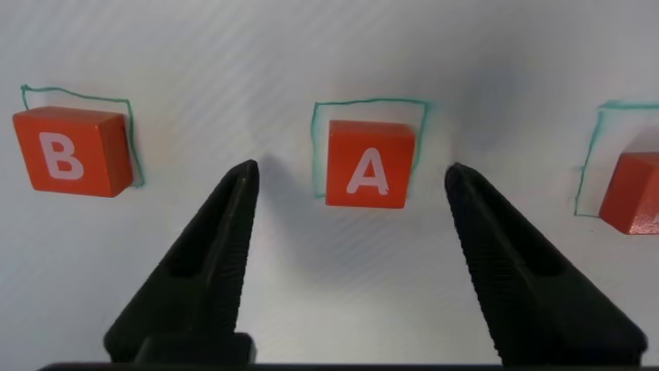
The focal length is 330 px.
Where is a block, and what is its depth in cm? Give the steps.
Location: (368, 163)
Edges: (328, 162), (411, 167)
Span in pixels = sqrt((411 - 328)^2 + (167 - 162)^2) = 83 px
Physical span: about 3.0 cm
Distance from the camera = focal length * physical span / span in pixels = 330 * 3.0 / 83 = 11.9 cm
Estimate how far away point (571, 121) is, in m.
0.125
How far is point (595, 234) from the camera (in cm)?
14.5
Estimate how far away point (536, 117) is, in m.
0.124
